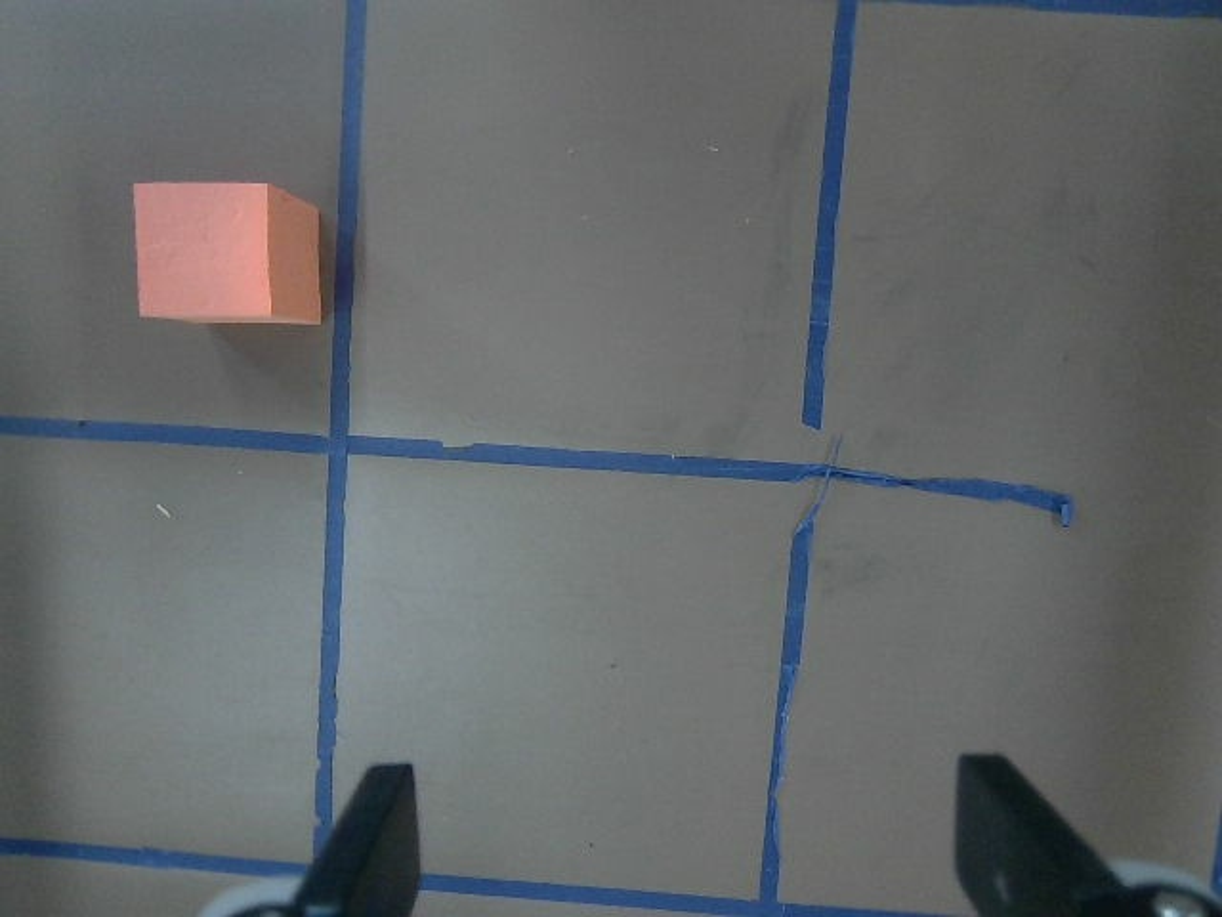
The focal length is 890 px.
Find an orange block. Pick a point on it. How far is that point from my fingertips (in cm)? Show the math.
Where the fingertips would meet: at (681, 781), depth: about 16.0 cm
Orange block: at (226, 249), depth: about 39.0 cm
Forward = object depth - fingertip depth = 39.0 - 16.0 = 23.0 cm
Right of the fingertips: about -18.3 cm
Down from the fingertips: about -15.1 cm
Total distance = sqrt(forward^2 + right^2 + down^2) = sqrt(23.0^2 + (-18.3)^2 + (-15.1)^2) = 33.0 cm
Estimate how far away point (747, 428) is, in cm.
44.7
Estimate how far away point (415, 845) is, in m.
0.146
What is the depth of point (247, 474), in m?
0.459
